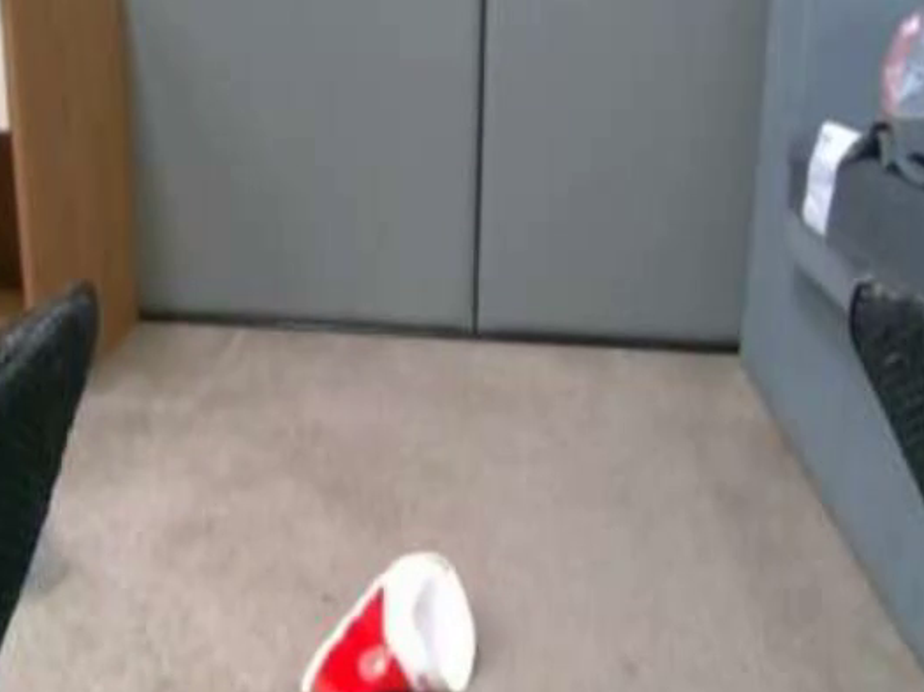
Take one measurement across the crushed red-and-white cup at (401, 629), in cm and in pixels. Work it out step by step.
Physical span ≈ 12.4 cm
Opposite edges: (324, 639), (474, 620)
Apparent span = √((474 - 324)² + (639 - 620)²) = 151 px
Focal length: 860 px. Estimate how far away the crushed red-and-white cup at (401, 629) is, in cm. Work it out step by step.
Depth = focal length × physical span / apparent span = 860 × 12.4 / 151 = 70.6 cm
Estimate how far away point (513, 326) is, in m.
1.356
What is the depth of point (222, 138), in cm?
132.2
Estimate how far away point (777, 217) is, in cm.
103.9
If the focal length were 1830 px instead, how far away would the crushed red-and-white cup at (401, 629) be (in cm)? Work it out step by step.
Depth = focal length × physical span / apparent span = 1830 × 12.4 / 151 = 150.3 cm
